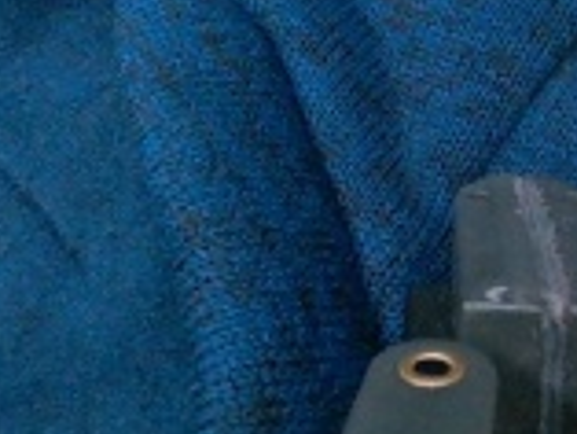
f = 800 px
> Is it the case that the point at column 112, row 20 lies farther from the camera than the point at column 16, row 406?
Yes.
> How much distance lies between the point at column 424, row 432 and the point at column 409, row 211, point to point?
Somewhere around 4.0 cm.
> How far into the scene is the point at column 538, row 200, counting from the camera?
About 9.0 cm.
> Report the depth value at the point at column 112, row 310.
Looks like 10.2 cm.
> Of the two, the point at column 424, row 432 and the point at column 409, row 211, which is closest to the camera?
That would be the point at column 424, row 432.
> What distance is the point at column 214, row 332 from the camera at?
Around 9.6 cm.
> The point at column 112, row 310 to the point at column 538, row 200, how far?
approx 5.3 cm
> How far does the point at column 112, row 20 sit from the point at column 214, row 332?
Looks like 6.0 cm.
